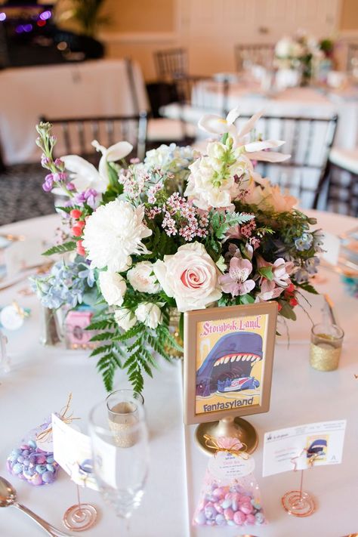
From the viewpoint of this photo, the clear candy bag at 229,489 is 93.6 centimetres away.
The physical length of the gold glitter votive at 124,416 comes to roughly 6.8 centimetres.
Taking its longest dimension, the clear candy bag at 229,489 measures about 9.8 centimetres.
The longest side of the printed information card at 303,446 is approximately 9.5 centimetres.
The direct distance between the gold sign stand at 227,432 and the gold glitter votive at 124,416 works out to 13.8 centimetres.
